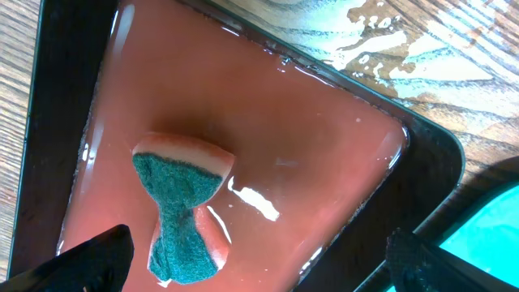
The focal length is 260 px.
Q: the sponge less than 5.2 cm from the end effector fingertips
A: no
